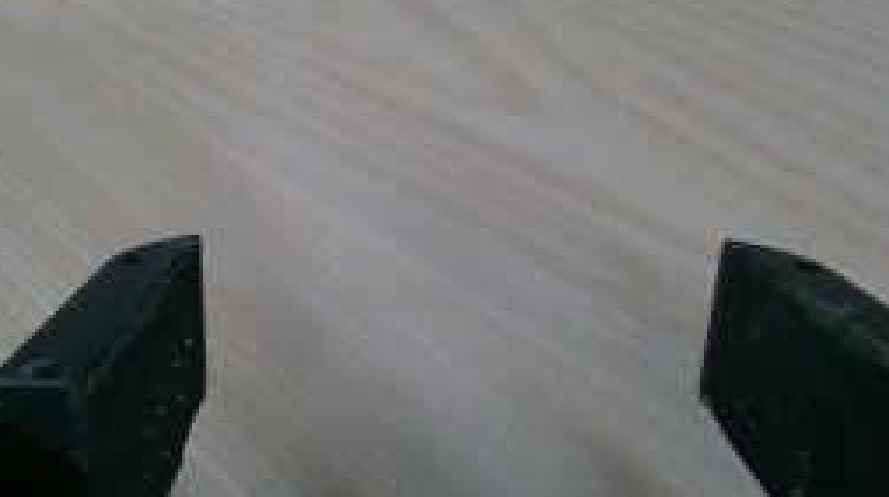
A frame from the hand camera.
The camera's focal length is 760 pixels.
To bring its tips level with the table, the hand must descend 2.8 cm.
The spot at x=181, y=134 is 0.0 cm above the table.
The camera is 12.4 cm above the table.
